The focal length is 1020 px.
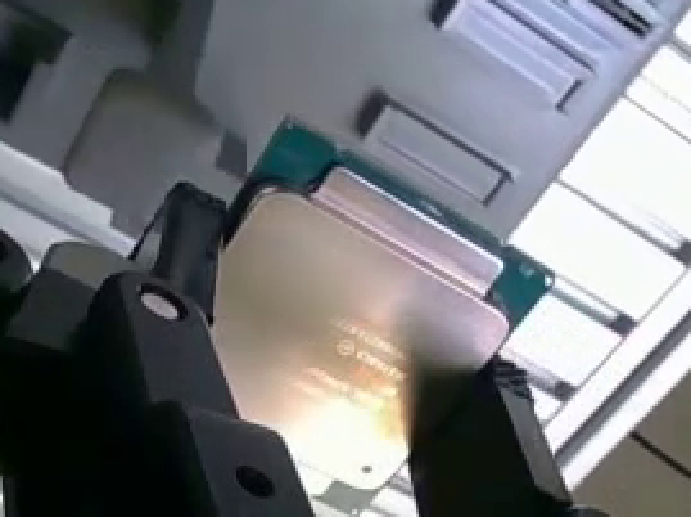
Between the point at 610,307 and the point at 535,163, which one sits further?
the point at 610,307

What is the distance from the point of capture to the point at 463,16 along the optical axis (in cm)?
35.3

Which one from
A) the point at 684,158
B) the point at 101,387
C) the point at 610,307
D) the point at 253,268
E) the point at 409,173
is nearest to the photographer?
the point at 101,387

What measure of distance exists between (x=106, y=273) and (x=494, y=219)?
0.290 m

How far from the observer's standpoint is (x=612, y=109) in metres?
0.389

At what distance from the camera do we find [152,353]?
9.8 centimetres

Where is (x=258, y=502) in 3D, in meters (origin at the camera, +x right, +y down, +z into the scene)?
(-0.007, 0.020, 0.081)

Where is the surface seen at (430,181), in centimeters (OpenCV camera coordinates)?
(3.1, -2.8, 37.9)

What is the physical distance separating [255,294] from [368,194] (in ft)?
0.069

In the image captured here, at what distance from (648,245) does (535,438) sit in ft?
0.974

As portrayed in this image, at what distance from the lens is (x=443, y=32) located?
36.3 centimetres

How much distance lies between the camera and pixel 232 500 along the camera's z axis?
0.080 m

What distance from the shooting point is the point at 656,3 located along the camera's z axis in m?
0.362

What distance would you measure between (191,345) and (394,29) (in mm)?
275

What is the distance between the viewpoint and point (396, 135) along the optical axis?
37.0 centimetres

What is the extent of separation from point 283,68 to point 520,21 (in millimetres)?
83

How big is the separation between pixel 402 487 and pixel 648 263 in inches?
5.89

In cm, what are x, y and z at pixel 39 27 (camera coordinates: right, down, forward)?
(-10.4, -7.8, 35.0)

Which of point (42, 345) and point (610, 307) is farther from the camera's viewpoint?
point (610, 307)

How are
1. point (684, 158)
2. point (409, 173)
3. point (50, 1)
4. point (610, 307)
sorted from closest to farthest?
point (50, 1) < point (409, 173) < point (684, 158) < point (610, 307)

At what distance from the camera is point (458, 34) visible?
355mm

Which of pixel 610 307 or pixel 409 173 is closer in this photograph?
pixel 409 173

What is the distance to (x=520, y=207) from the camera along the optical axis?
39.7 centimetres
